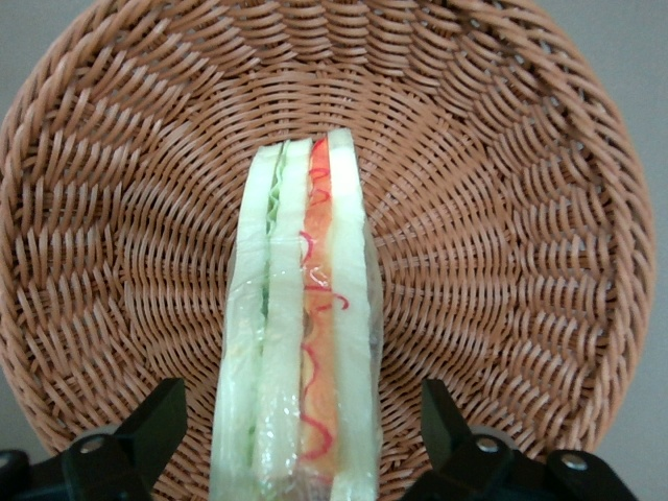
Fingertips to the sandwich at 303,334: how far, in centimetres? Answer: approximately 4.3 centimetres
